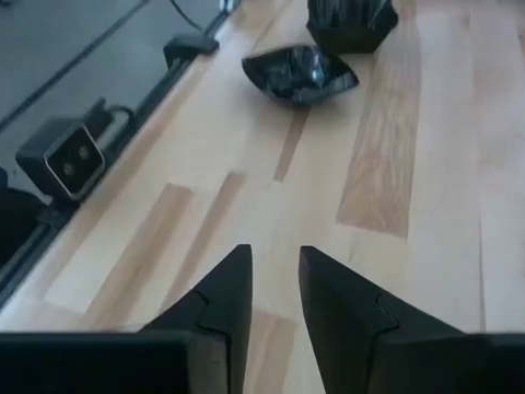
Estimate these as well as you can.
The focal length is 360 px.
> Could you tell me how far to the left or right the glossy black leaf-shaped plate @ (301, 76) is from the fingers, in inches? Leave out the unit. Positive means right.
+1.7
> I'm the arm. In my wrist camera, how far is the glossy black leaf-shaped plate @ (301, 76) above or below where I'm pointing, in inches? Leave out the unit. Use signs: + is up.
+1.9
> How much farther forward along the gripper's pointing direction is the glossy black leaf-shaped plate @ (301, 76) than the fingertips, in inches? Leave out the unit.
9.7
